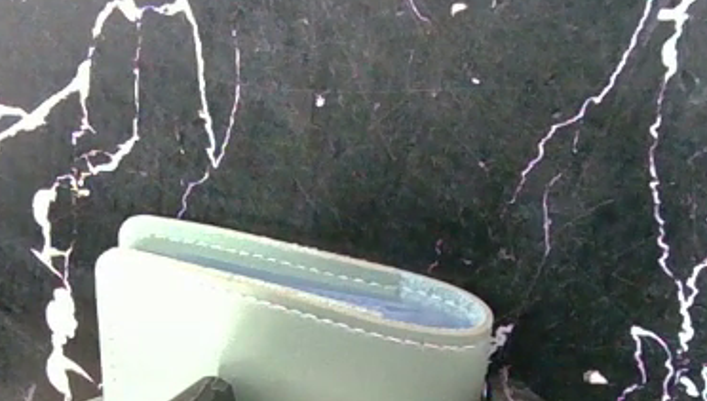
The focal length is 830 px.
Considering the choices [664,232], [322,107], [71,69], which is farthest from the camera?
[71,69]

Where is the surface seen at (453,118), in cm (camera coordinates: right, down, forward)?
(1.7, -1.3, 13.8)

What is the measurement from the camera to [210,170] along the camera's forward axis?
0.16 m

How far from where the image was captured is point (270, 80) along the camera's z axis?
150 mm

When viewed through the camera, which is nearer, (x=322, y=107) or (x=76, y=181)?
(x=322, y=107)

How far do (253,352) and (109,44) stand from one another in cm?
6.5

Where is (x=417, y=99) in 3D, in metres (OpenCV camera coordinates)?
(0.011, -0.016, 0.139)

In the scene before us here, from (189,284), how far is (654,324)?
0.08 metres

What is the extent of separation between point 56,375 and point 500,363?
11.2 cm

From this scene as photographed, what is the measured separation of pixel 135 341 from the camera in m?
0.16

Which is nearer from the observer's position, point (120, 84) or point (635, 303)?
point (635, 303)

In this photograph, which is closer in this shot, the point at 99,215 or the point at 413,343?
the point at 413,343

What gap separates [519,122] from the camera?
133 mm

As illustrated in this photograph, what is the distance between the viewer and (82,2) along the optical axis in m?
0.16

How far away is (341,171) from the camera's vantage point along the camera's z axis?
14.9 centimetres

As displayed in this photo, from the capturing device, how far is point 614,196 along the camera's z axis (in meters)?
0.13

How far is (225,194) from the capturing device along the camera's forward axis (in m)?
0.16

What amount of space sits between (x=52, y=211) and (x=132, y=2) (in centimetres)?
5.2

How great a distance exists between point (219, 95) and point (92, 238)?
0.158 feet

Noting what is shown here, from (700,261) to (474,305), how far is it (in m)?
0.04

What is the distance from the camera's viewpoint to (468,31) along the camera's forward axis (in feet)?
0.43

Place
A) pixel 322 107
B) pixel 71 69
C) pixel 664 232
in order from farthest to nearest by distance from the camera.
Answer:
pixel 71 69
pixel 322 107
pixel 664 232

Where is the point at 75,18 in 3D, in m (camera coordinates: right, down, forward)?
(-0.053, -0.034, 0.165)
